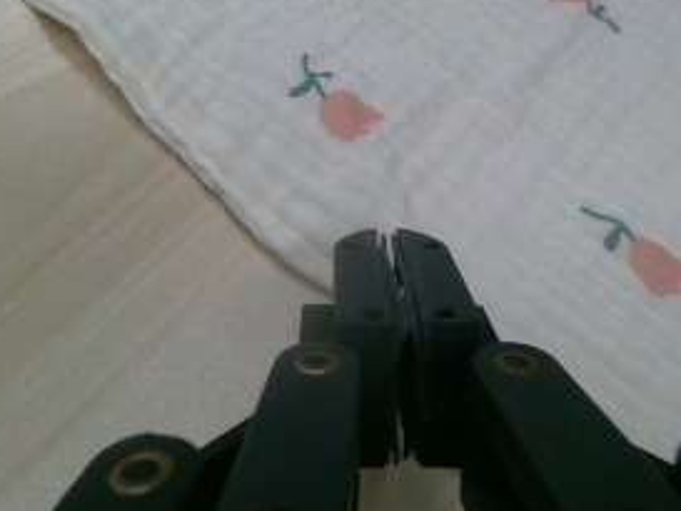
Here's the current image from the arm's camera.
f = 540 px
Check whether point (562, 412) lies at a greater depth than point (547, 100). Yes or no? no
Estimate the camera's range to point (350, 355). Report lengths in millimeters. ~73 mm
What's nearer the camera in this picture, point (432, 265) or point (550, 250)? point (432, 265)
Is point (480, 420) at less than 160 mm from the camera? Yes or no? yes
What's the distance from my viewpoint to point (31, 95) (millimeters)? ~151 mm
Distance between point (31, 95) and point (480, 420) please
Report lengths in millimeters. ~149 mm
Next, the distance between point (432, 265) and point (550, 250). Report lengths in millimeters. ~52 mm
